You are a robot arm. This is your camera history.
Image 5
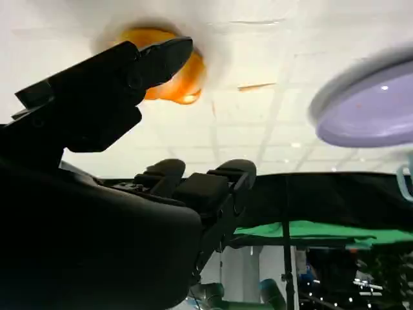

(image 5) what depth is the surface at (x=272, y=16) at Roughly 0.201m
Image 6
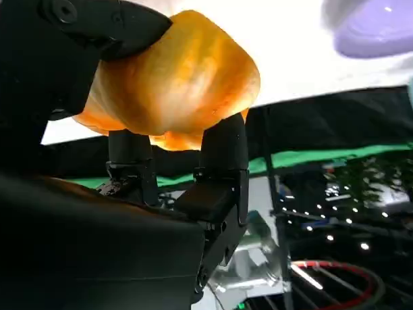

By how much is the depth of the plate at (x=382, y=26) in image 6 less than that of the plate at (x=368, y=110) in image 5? 0.068m
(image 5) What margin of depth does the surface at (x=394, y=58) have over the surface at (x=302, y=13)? Roughly 0.043m
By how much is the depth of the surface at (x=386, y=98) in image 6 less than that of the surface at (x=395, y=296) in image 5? 2.507m
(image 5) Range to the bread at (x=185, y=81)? Roughly 0.227m
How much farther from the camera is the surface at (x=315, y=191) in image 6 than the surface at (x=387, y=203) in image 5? 2.199m
